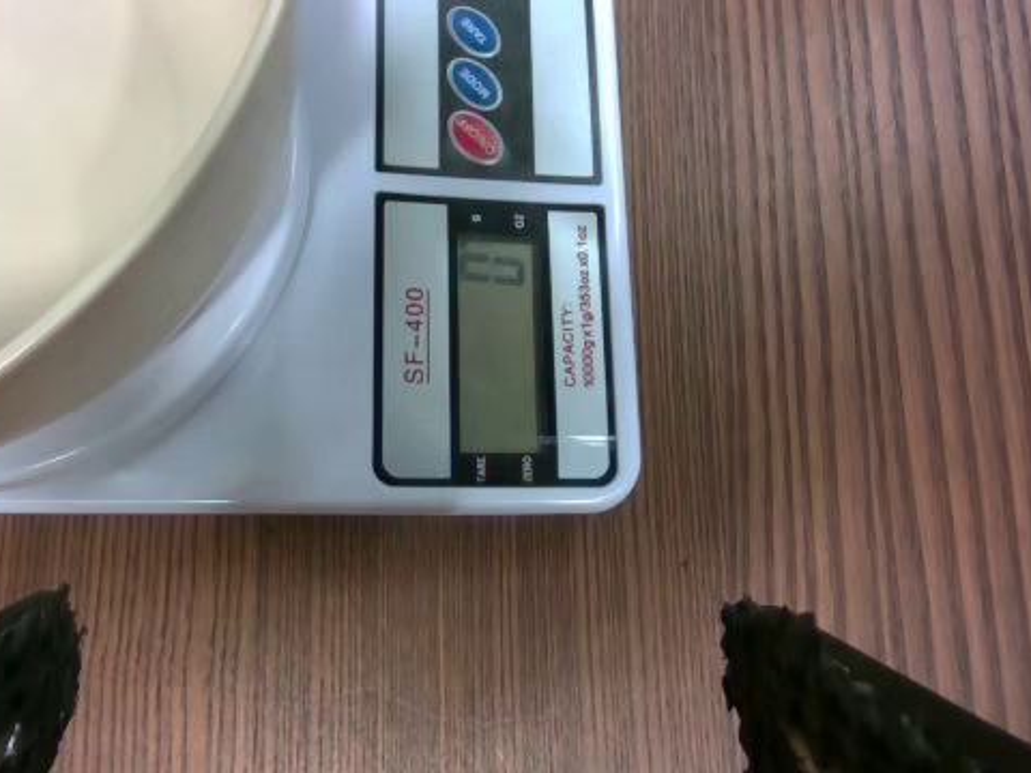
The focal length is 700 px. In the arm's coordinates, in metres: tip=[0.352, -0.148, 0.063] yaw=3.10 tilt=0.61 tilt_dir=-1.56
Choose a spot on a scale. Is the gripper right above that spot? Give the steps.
Scale: at (396, 374)
Where the gripper would land: (424, 575)
Offset right in the image ≈ -0.006 m
Offset up in the image ≈ 0.046 m
Image right, in the arm's axes = (cos(yaw), sin(yaw)) = (cos(3.10), sin(3.10)) = (-0.999, 0.042)
Image up, in the arm's axes = (-sin(yaw), cos(yaw)) = (-0.042, -0.999)
Move = offset right × image right + offset up × image up = -0.006 × (-0.999, 0.042) + 0.046 × (-0.042, -0.999) = (0.004, -0.046) m
New position = tip + move = (0.352, -0.148) + (0.004, -0.046) = (0.356, -0.194) m
Distance to move = √(0.004² + (-0.046)²) = 0.046 m
Lined up (within 0.02 m)? 0.046 ≥ 0.02, so no
